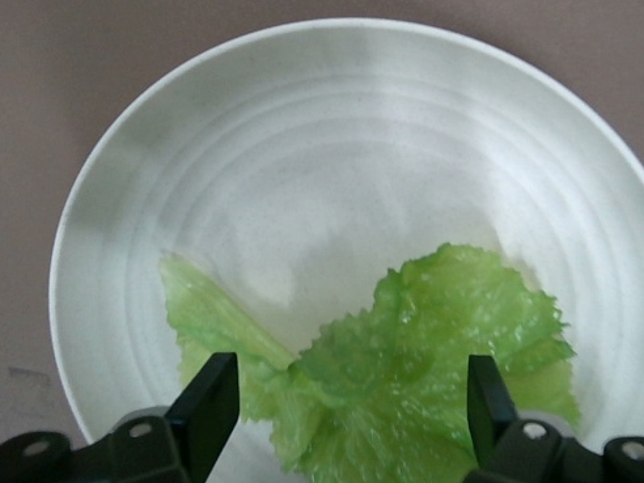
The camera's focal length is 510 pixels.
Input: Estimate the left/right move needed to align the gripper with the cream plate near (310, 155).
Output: left by 1.6 centimetres
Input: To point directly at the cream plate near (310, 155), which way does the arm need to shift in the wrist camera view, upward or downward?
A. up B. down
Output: A
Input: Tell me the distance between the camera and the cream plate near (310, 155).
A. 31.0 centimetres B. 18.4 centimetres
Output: B
